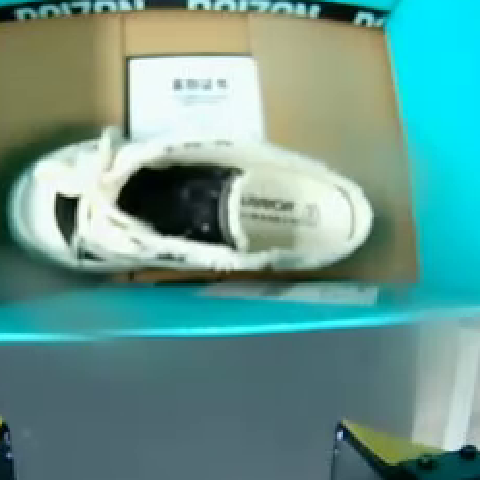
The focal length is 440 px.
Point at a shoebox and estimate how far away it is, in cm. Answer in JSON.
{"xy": [13, 30], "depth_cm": 33.5}
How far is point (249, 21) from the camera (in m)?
0.338
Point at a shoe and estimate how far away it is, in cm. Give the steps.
Location: (104, 205)
Endpoints: (190, 141), (190, 267)
Size in the image = 267 - 141 = 126 px
Physical size ≈ 7.8 cm
Distance from the camera = focal length × physical size / size in the image = 440 × 7.8 / 126 = 27.2 cm
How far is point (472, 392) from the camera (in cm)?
35.4
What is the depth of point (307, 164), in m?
0.281
